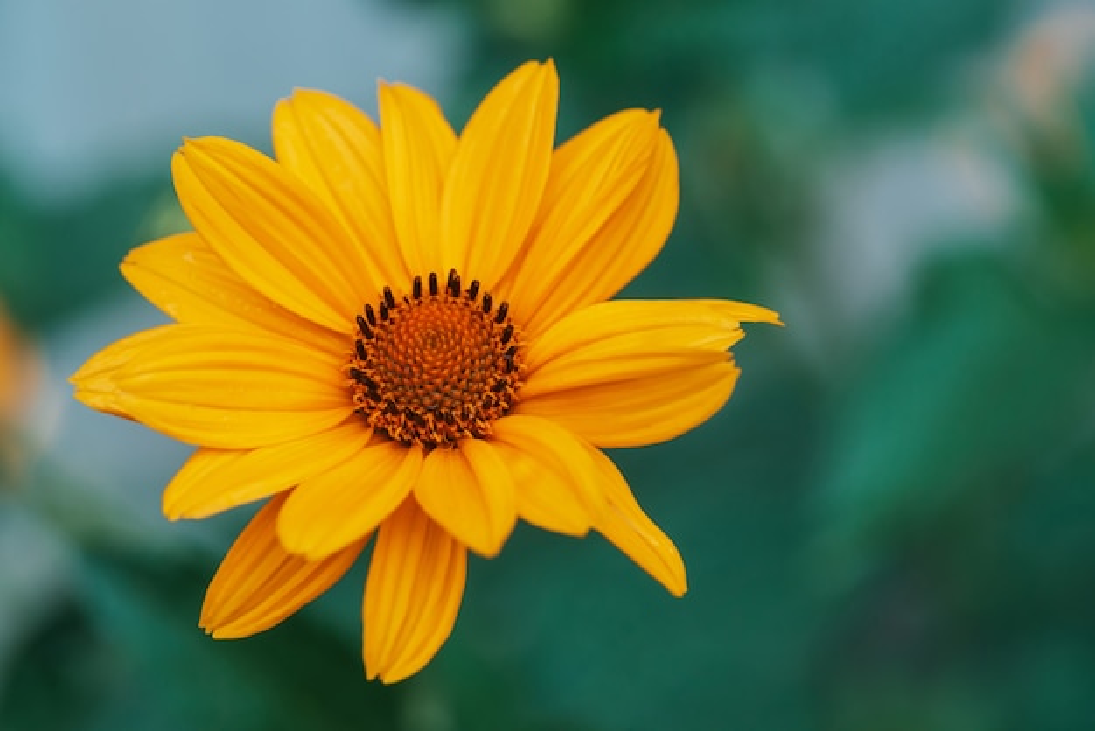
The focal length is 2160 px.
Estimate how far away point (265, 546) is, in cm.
20.6
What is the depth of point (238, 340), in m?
0.212
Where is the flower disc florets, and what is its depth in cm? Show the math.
Pixel: (436, 362)
Edges: (354, 401), (515, 326)
Apparent size = sqrt((515 - 354)^2 + (401 - 326)^2) = 178 px
True size ≈ 1.9 cm
Distance from the camera = focal length * true size / apparent size = 2160 * 1.9 / 178 = 23.1 cm
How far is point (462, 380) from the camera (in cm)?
23.2
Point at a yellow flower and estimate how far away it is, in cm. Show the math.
Pixel: (413, 350)
Edges: (167, 492), (670, 224)
Apparent size = sqrt((670 - 167)^2 + (492 - 224)^2) = 570 px
True size ≈ 5.7 cm
Distance from the camera = focal length * true size / apparent size = 2160 * 5.7 / 570 = 21.6 cm
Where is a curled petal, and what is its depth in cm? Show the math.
Pixel: (635, 368)
Edges: (523, 396), (775, 319)
Apparent size = sqrt((775 - 523)^2 + (396 - 319)^2) = 264 px
True size ≈ 2.5 cm
Distance from the camera = focal length * true size / apparent size = 2160 * 2.5 / 264 = 20.5 cm
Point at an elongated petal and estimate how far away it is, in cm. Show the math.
Pixel: (216, 385)
Edges: (76, 375), (348, 399)
Apparent size = sqrt((348 - 76)^2 + (399 - 375)^2) = 273 px
True size ≈ 2.7 cm
Distance from the camera = focal length * true size / apparent size = 2160 * 2.7 / 273 = 21.4 cm
